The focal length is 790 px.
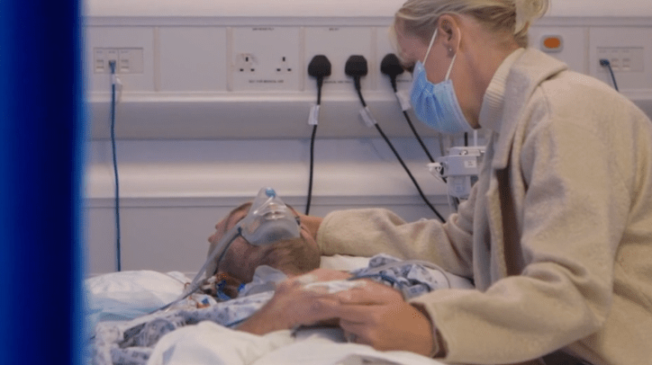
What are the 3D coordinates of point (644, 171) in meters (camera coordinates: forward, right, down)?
(1.28, 0.51, -0.02)

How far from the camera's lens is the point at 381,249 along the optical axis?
2.03 metres

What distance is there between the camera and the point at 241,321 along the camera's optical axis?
143 cm

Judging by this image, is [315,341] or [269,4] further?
[269,4]

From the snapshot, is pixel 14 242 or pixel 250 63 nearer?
pixel 14 242

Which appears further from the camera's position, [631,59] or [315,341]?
[631,59]

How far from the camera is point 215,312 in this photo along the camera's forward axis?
1519 mm

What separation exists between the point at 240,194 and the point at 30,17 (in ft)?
8.18

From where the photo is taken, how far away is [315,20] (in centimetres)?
283

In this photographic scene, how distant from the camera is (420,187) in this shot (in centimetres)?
287

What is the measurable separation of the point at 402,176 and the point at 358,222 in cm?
83

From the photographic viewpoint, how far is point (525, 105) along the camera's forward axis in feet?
4.30

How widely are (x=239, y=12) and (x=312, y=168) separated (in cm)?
62

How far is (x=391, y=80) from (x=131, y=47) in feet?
3.09

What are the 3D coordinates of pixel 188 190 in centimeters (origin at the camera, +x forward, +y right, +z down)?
(280, -49, 3)

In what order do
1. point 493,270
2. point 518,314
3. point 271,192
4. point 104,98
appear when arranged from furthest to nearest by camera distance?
point 104,98 > point 271,192 > point 493,270 > point 518,314

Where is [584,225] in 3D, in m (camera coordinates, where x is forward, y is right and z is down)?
(1.15, 0.37, 0.06)

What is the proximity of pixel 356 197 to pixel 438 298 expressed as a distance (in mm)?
1687

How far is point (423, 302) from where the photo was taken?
1146mm

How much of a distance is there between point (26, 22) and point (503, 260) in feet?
3.73

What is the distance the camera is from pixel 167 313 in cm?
157

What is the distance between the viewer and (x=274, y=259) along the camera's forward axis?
6.44 feet

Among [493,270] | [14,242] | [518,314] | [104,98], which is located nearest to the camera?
[14,242]
